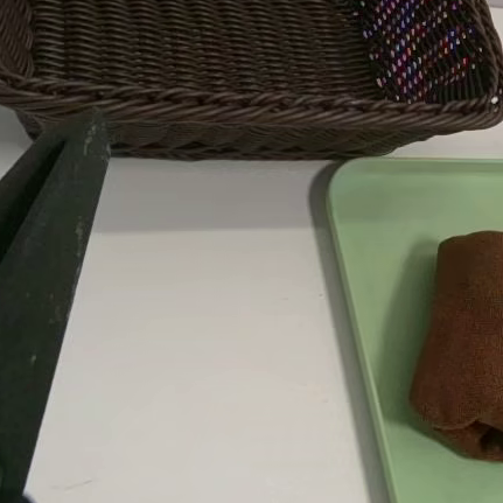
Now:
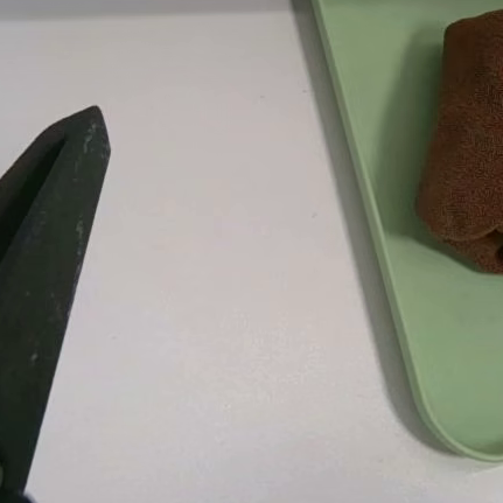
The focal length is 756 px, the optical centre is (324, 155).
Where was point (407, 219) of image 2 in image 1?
[403, 409]
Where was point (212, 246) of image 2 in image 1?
[240, 427]
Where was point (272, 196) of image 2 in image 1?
[291, 385]
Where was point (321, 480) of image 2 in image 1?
out of view
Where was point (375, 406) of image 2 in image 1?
out of view
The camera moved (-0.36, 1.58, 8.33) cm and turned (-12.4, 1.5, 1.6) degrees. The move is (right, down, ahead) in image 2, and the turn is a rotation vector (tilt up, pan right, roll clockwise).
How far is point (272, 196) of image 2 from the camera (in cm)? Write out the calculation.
In image 1: (291, 385)
Lens distortion: small
With the camera's turn undone = (291, 385) rotated by (12.4, -1.5, -1.6) degrees = (277, 216)
Disparity in y = 216 - 196 = 20 px
Pixels from centre = 216 - 155 = 61 px
Depth = (focal length * move down - pixels from centre * move ahead) / disparity = (756 * 1.58 - 61 * 8.33) / 20 = (1194.48 - 508.13) / 20 = 686.35 / 20 = 34.3 cm
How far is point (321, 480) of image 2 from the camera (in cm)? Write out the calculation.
In image 1: out of view, so can't triangulate
Estimated depth ≈ 29.4 cm
